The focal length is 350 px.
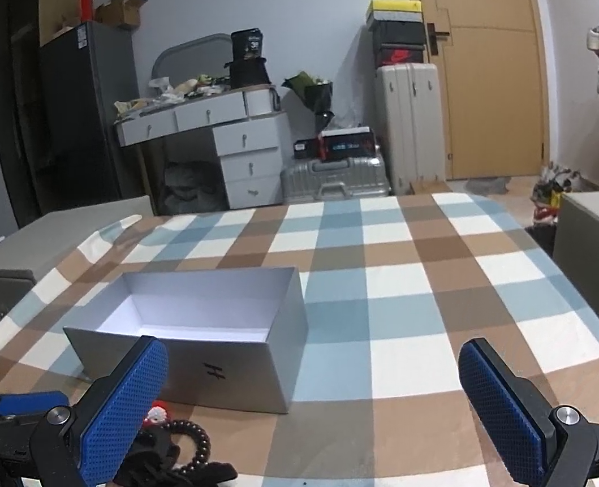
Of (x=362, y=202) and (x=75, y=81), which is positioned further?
(x=75, y=81)

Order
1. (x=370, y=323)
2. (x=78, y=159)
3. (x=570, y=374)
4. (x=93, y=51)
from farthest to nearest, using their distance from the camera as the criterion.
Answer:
(x=78, y=159), (x=93, y=51), (x=370, y=323), (x=570, y=374)

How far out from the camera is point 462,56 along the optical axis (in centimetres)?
177.9

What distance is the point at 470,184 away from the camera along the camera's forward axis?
6.528ft

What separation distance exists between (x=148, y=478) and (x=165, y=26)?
99.33 inches

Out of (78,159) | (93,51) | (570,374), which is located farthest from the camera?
(78,159)

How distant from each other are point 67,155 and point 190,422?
2298mm

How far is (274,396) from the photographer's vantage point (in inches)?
8.23

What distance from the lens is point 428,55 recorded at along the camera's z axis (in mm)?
1801

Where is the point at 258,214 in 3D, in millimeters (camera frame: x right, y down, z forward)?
(-74, -53, 626)

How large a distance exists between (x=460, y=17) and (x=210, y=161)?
1866 millimetres

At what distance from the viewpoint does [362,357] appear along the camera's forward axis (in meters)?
0.258

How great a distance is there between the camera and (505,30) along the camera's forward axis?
164.2cm

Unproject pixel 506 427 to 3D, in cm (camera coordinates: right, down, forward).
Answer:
(5.2, 4.8, 6.9)

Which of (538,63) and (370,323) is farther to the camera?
(538,63)

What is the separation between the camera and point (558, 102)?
1.735 m

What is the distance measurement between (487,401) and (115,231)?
0.668 m

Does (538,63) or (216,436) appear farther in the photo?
(538,63)

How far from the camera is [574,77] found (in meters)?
1.468

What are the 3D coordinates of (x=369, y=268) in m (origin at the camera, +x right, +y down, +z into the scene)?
(0.078, 0.029, 0.384)

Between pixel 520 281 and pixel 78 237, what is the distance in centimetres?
67.1

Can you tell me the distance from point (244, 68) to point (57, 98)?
126.9 centimetres

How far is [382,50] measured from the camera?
5.025 ft
